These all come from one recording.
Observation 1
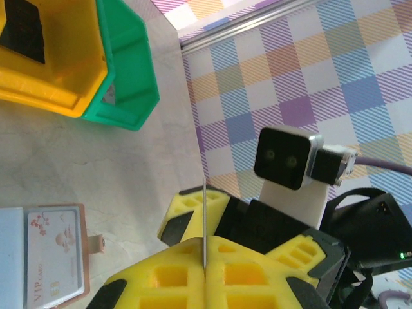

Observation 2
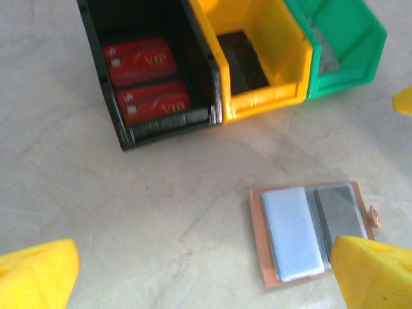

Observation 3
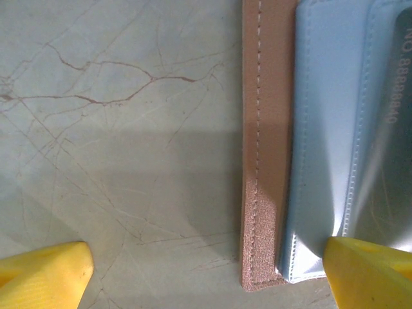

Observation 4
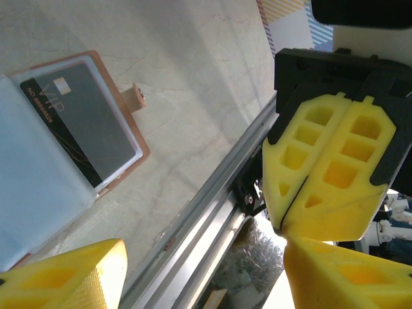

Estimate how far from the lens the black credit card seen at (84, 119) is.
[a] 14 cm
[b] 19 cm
[b]
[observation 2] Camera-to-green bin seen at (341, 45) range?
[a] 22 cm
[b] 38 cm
[b]
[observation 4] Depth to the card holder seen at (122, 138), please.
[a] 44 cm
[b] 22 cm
[b]
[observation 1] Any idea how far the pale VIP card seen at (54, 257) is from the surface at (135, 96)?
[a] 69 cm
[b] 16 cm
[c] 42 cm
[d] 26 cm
[d]
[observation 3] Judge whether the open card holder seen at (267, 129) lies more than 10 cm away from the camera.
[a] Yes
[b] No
[b]
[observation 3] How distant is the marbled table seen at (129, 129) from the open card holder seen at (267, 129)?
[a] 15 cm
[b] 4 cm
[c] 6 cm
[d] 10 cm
[b]
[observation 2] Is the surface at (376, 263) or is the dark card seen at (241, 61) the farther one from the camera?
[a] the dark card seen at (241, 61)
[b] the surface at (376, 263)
[a]
